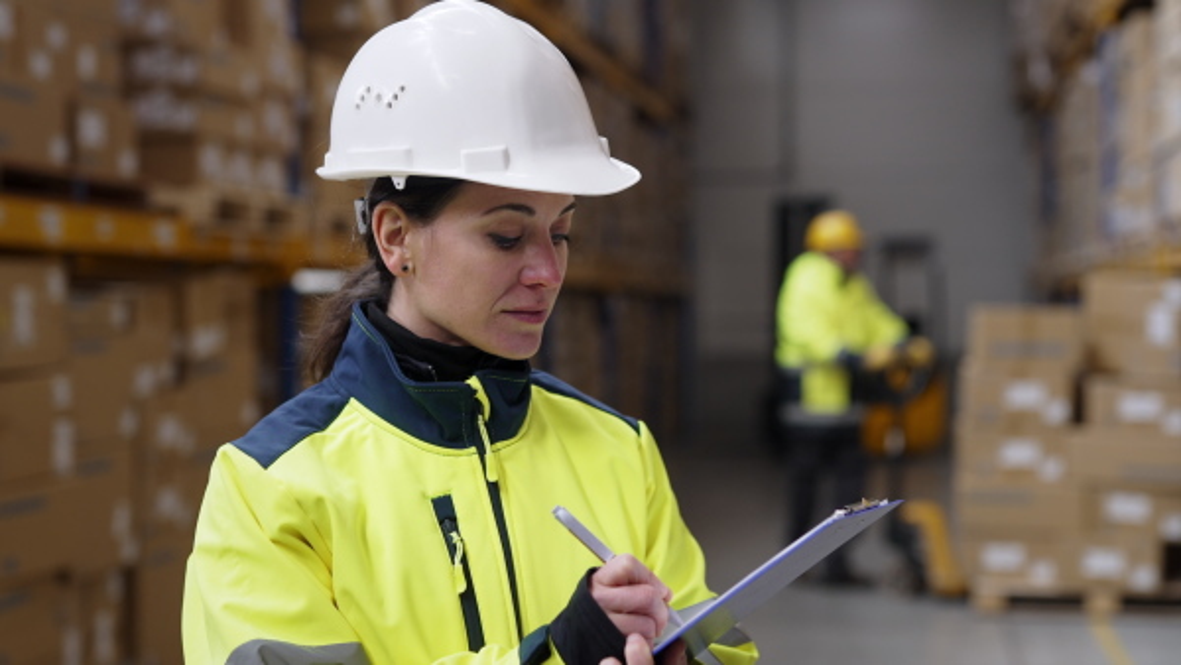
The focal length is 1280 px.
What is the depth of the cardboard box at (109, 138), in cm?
399.2
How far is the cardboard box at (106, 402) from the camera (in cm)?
401.2
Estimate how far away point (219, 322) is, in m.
4.69
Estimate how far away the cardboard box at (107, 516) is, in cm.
393.0
